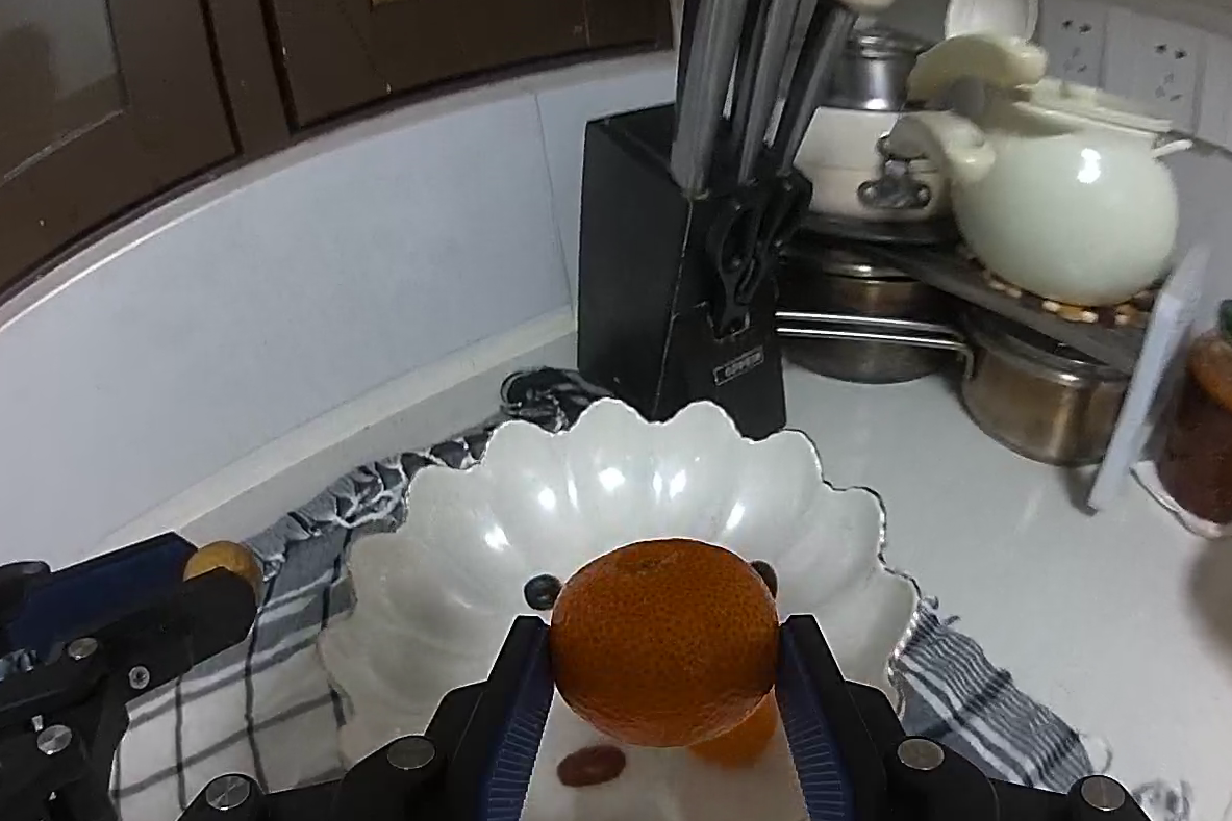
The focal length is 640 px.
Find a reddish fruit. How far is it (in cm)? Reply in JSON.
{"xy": [589, 766], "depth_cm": 26.9}
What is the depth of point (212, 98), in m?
0.322
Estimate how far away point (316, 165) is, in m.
0.350
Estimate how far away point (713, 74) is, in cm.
25.6
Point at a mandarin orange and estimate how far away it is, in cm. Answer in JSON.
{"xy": [662, 641], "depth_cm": 10.8}
